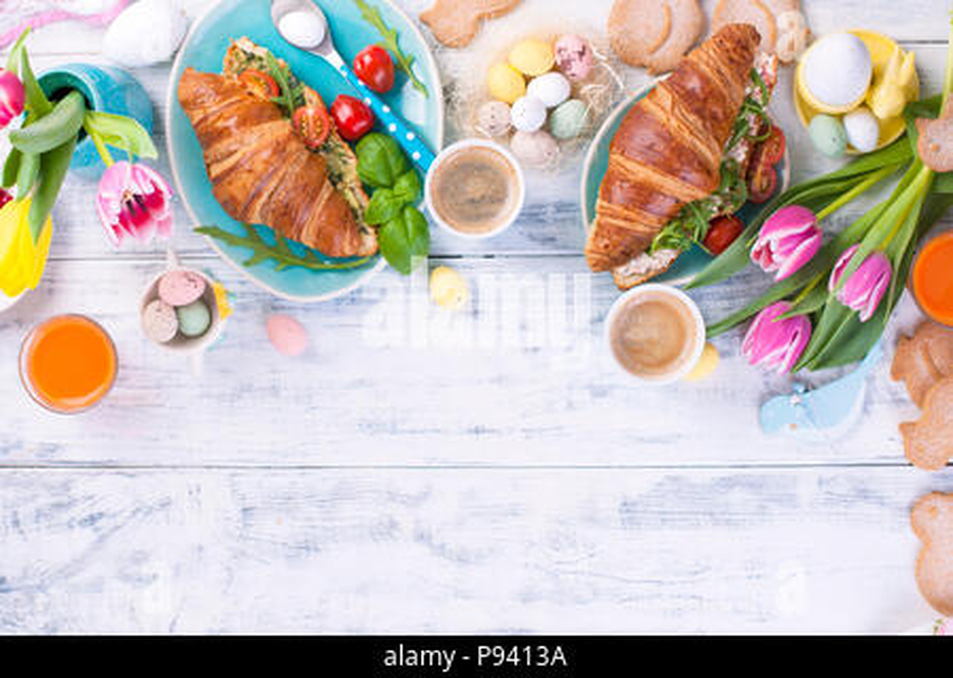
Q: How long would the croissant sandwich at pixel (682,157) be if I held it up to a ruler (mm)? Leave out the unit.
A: 178
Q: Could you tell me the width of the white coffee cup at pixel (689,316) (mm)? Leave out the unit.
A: 66
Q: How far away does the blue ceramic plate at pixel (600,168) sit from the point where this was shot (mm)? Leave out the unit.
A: 691
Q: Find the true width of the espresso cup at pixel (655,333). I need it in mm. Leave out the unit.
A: 67
